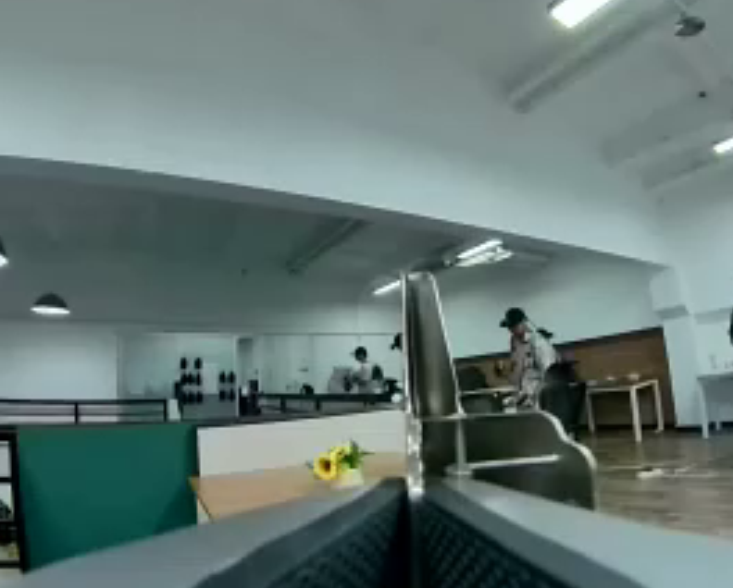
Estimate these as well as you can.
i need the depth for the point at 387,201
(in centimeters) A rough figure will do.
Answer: ~254 cm.
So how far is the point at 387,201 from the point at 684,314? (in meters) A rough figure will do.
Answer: ~4.21 m.
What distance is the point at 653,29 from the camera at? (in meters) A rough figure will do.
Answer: ~2.31 m.
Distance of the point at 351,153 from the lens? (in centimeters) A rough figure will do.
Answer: ~249 cm.
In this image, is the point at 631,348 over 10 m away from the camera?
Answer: No.
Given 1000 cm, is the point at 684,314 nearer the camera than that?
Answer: Yes.
